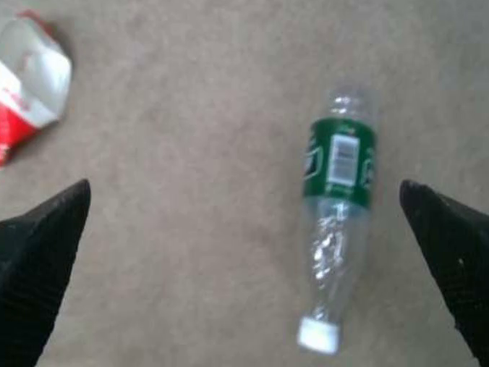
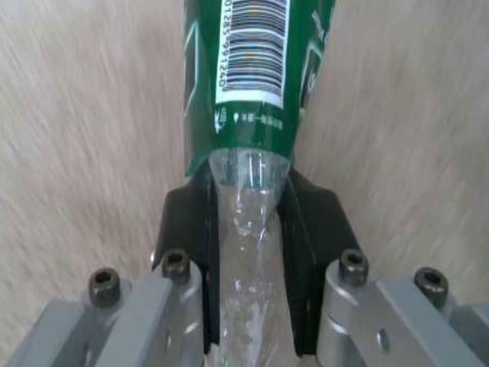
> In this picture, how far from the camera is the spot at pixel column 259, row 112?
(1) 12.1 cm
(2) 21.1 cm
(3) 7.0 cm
1
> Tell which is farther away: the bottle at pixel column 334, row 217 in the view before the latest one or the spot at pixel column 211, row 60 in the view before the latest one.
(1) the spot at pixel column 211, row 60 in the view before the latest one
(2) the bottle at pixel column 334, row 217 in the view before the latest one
1
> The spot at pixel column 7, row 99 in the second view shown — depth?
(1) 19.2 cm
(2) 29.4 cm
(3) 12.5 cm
1
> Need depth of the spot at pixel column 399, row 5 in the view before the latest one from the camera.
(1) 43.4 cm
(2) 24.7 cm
1
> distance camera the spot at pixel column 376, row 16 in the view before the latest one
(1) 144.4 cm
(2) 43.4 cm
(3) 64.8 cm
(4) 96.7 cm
2
